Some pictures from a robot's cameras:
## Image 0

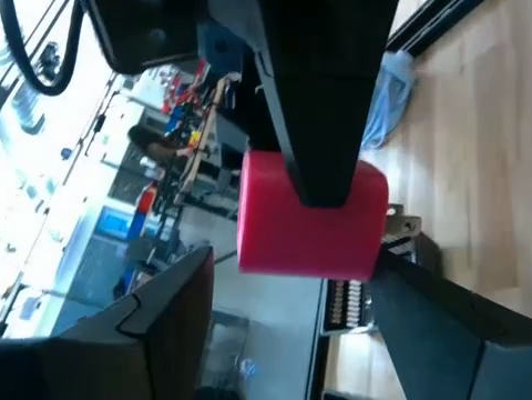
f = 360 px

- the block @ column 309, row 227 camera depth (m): 0.09
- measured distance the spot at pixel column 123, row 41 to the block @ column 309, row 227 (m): 0.12
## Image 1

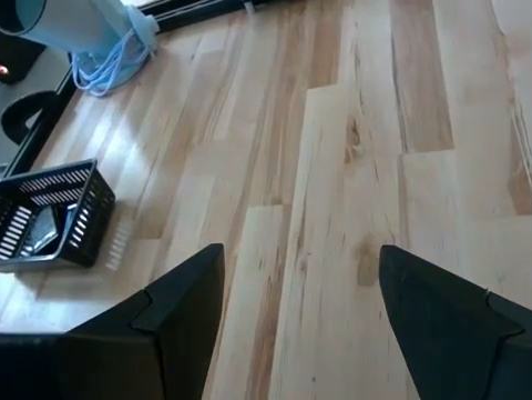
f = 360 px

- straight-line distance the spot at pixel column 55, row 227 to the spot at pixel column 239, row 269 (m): 0.24
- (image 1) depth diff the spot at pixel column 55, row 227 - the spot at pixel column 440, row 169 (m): 0.12
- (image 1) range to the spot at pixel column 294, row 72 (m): 0.41
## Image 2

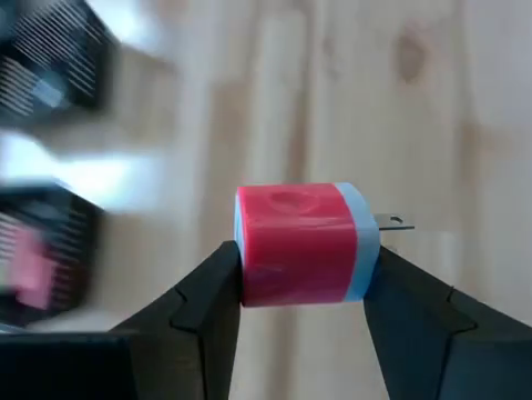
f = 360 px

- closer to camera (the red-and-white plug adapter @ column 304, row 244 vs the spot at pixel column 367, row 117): red-and-white plug adapter @ column 304, row 244
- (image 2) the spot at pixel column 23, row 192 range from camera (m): 0.30
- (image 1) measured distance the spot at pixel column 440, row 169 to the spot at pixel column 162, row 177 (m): 0.28
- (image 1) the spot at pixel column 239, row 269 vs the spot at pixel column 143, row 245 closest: spot at pixel column 239, row 269
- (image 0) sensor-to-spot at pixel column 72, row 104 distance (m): 3.68
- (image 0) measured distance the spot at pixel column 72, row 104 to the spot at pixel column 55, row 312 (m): 2.08
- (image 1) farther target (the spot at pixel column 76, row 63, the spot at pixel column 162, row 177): spot at pixel column 76, row 63
